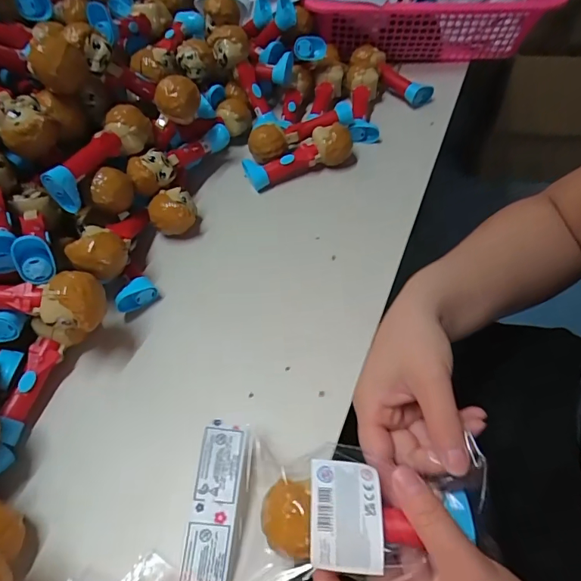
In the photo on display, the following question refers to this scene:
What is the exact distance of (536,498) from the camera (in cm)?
37.3

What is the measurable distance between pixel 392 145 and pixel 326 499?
427 mm

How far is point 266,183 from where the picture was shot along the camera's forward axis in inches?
19.02

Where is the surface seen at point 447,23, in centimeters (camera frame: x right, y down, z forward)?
(21.0, -35.8, 57.9)

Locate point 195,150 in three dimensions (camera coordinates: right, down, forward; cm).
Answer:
(-10.6, -15.6, 48.2)

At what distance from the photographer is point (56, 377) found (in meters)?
0.359

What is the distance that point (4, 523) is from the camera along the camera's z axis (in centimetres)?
26.8

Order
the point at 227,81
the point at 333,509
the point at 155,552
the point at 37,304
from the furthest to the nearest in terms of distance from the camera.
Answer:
the point at 227,81, the point at 37,304, the point at 155,552, the point at 333,509

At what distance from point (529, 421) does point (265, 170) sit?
366 mm

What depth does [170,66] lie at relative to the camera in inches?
19.08

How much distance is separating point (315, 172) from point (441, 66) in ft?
0.996

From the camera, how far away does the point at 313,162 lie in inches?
19.29

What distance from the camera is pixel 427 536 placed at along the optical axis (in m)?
0.236

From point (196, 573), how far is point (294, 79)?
1.793ft

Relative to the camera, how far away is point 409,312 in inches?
13.03

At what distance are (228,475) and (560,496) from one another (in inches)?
11.41

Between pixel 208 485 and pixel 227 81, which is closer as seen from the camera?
pixel 208 485

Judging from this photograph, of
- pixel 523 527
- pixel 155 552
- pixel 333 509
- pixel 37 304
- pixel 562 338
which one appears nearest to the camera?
pixel 333 509

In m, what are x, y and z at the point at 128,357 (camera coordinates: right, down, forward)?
(-0.137, 0.057, 0.366)

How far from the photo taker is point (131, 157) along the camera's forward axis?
43.0 cm

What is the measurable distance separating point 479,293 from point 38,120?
38.7 centimetres

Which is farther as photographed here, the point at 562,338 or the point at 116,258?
the point at 562,338
